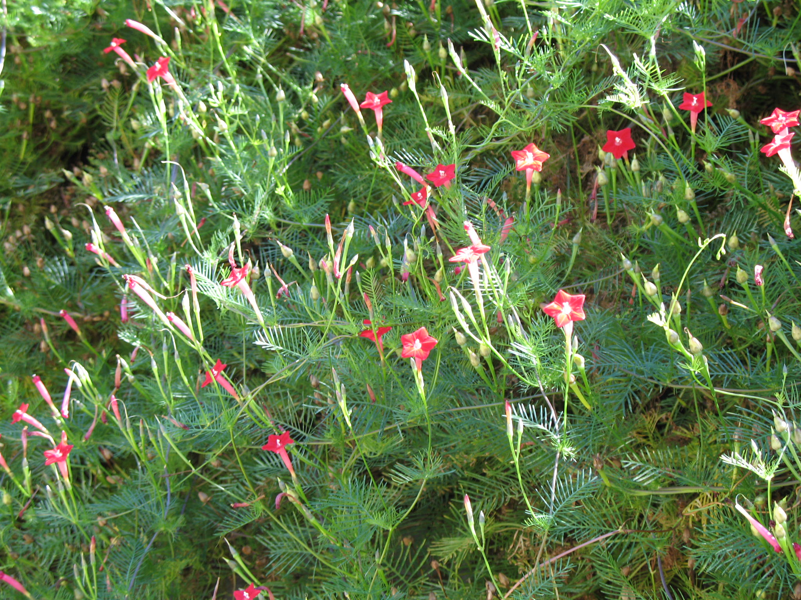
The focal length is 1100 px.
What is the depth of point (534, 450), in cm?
63.7
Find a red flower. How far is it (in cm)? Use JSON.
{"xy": [280, 448], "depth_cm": 62.1}
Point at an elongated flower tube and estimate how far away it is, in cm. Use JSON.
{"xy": [759, 528], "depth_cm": 50.7}
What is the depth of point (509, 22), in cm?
81.9
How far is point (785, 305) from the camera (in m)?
0.621
